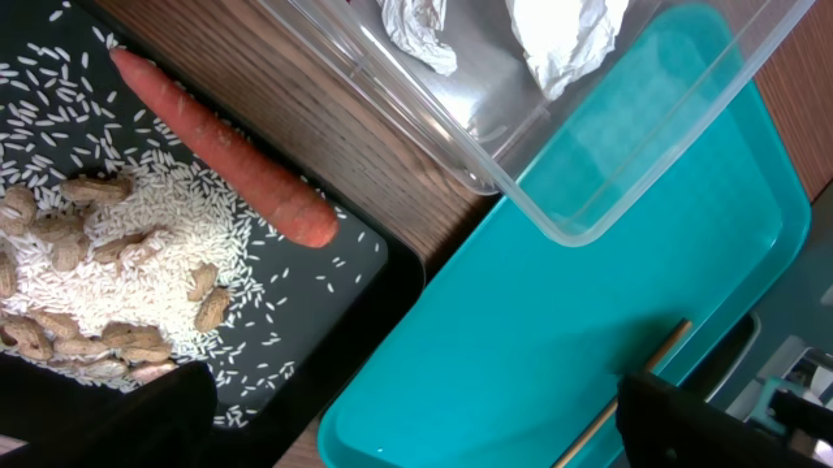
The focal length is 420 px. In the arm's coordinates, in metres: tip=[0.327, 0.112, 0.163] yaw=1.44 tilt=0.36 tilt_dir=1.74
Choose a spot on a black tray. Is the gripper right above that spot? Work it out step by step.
Black tray: at (50, 398)
Where the gripper would land: (324, 210)
Error right in the picture ~ -0.149 m
Error up in the picture ~ -0.098 m
Picture right, in the arm's axes = (cos(yaw), sin(yaw)) = (cos(1.44), sin(1.44)) = (0.130, 0.991)
Picture up, in the arm's axes = (-sin(yaw), cos(yaw)) = (-0.991, 0.130)
Move = error right * picture right + error up * picture up = -0.149 * (0.130, 0.991) + (-0.098) * (-0.991, 0.130) = (0.078, -0.160) m
Goal = tip + move = (0.327, 0.112) + (0.078, -0.160) = (0.405, -0.048) m
Distance to move = sqrt(0.078**2 + (-0.160)**2) = 0.178 m
Lined up (within 0.02 m)? 0.178 >= 0.02, so no
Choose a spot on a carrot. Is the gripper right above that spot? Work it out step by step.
Carrot: at (270, 187)
Where the gripper would land: (324, 210)
Error right in the picture ~ -0.025 m
Error up in the picture ~ 0.013 m
Picture right, in the arm's axes = (cos(yaw), sin(yaw)) = (cos(1.44), sin(1.44)) = (0.130, 0.991)
Picture up, in the arm's axes = (-sin(yaw), cos(yaw)) = (-0.991, 0.130)
Move = error right * picture right + error up * picture up = -0.025 * (0.130, 0.991) + 0.013 * (-0.991, 0.130) = (-0.016, -0.023) m
Goal = tip + move = (0.327, 0.112) + (-0.016, -0.023) = (0.311, 0.089) m
Distance to move = sqrt((-0.016)**2 + (-0.023)**2) = 0.028 m
Lined up (within 0.02 m)? 0.028 >= 0.02, so no
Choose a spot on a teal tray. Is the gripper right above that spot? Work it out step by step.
Teal tray: at (539, 317)
Where the gripper would land: (324, 210)
Error right in the picture ~ 0.165 m
Error up in the picture ~ -0.111 m
Picture right, in the arm's axes = (cos(yaw), sin(yaw)) = (cos(1.44), sin(1.44)) = (0.130, 0.991)
Picture up, in the arm's axes = (-sin(yaw), cos(yaw)) = (-0.991, 0.130)
Move = error right * picture right + error up * picture up = 0.165 * (0.130, 0.991) + (-0.111) * (-0.991, 0.130) = (0.131, 0.149) m
Goal = tip + move = (0.327, 0.112) + (0.131, 0.149) = (0.458, 0.261) m
Distance to move = sqrt(0.131**2 + 0.149**2) = 0.198 m
Lined up (within 0.02 m)? 0.198 >= 0.02, so no
